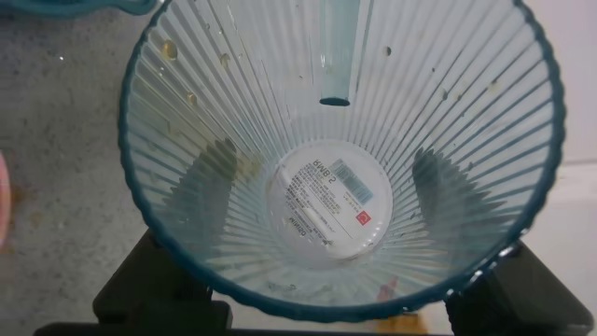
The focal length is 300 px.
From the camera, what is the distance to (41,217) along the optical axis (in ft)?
0.69

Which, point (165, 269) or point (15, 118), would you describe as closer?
point (165, 269)

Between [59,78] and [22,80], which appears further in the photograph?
[59,78]

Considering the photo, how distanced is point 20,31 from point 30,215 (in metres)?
0.13

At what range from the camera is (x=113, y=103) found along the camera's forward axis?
0.27 metres

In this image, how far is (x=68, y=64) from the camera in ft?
0.79

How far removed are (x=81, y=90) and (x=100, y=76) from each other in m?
0.02

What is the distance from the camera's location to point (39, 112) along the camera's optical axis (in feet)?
0.71

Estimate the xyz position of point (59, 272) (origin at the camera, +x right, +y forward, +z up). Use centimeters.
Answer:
(-17.2, 21.7, -7.3)

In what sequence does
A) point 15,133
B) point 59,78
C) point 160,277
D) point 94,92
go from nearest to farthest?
point 160,277 < point 15,133 < point 59,78 < point 94,92

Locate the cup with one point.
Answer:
(340, 159)

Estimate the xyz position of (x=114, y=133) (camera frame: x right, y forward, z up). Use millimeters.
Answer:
(-163, 269, 34)

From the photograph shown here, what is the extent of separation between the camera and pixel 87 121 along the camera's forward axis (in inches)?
9.77

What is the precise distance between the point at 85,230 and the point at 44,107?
0.316ft

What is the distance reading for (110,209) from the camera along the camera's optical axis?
10.14 inches

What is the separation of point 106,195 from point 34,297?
0.09 m

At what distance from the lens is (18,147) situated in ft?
0.67

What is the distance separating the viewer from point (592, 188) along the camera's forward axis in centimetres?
33.8
